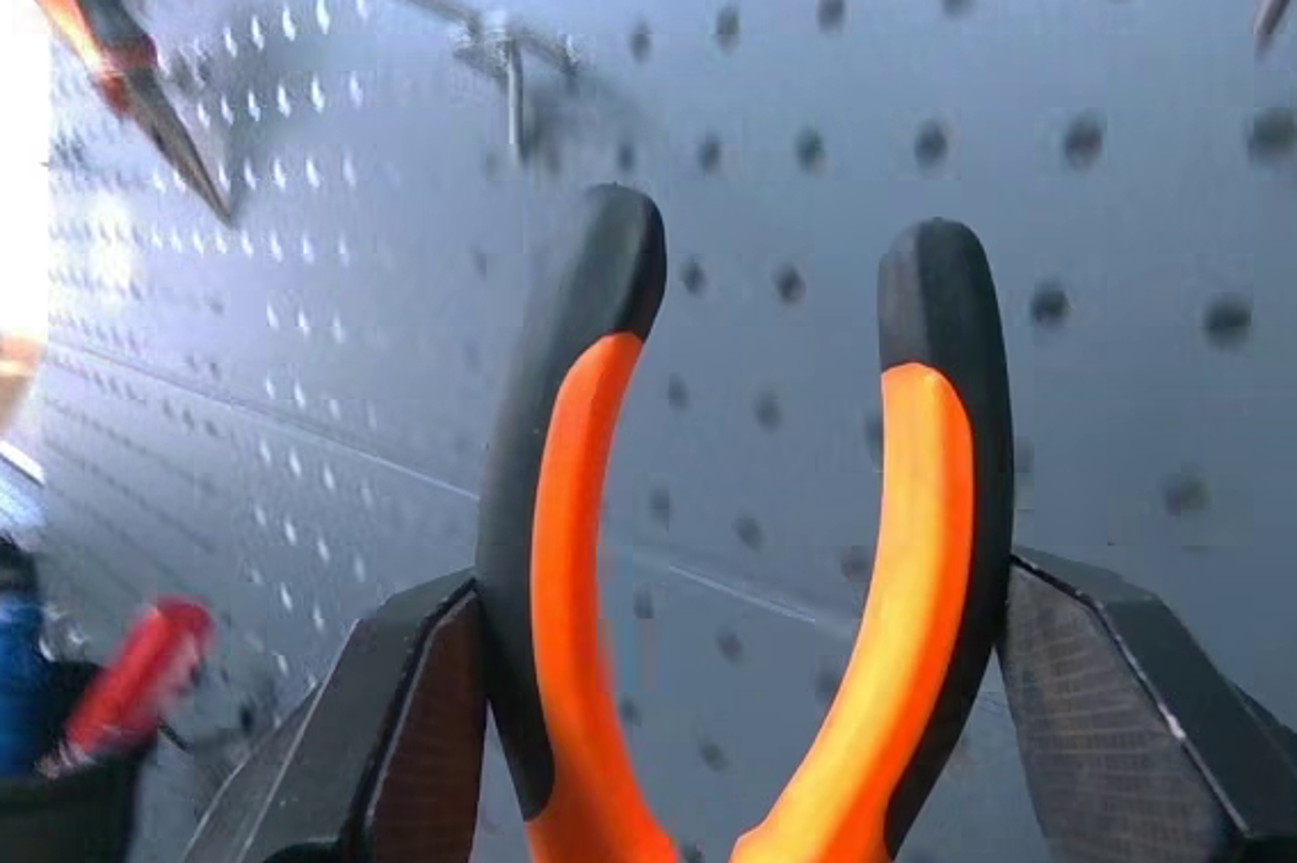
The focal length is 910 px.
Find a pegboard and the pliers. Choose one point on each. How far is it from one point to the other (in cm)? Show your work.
Pegboard: at (270, 384), depth ~ 31.1 cm
Pliers: at (124, 87), depth ~ 33.3 cm
Gap across the image ~ 13.2 cm
Depth gap = 33.3 - 31.1 = 2.2 cm
Distance = sqrt(gap across the image**2 + depth gap**2) = sqrt(13.2**2 + 2.2**2) = 13.4 cm
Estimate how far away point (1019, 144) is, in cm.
13.6
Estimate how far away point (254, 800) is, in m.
0.064
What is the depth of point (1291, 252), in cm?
11.6
